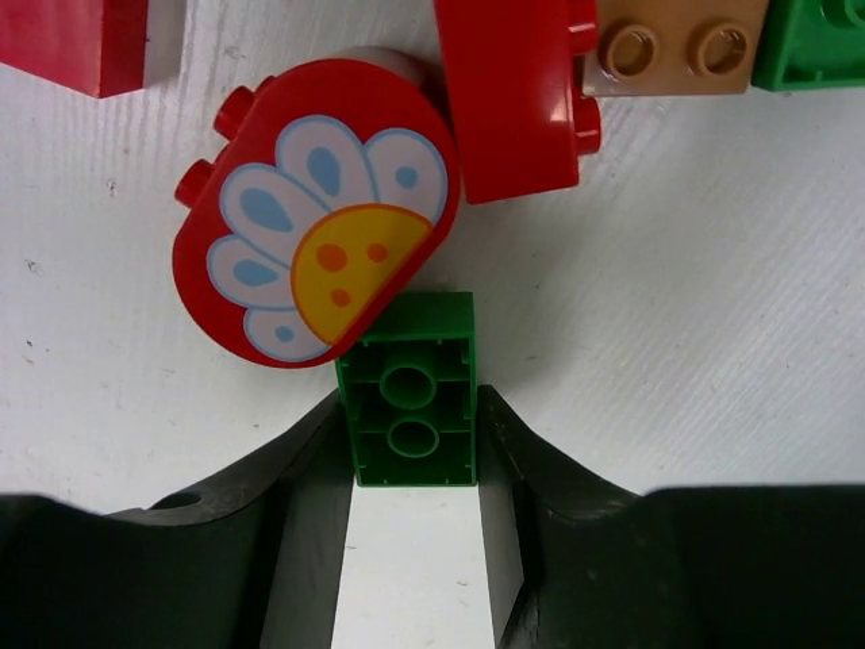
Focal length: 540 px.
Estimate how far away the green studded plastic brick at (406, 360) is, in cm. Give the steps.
Actual size ≈ 5.0 cm
Endpoints: (406, 294), (406, 484)
Size in pixels = 484 - 294 = 190 px
Depth = focal length * actual size / size in pixels = 540 * 5.0 / 190 = 14.2 cm
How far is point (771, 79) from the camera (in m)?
0.10
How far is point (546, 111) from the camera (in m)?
0.08
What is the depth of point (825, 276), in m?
0.13
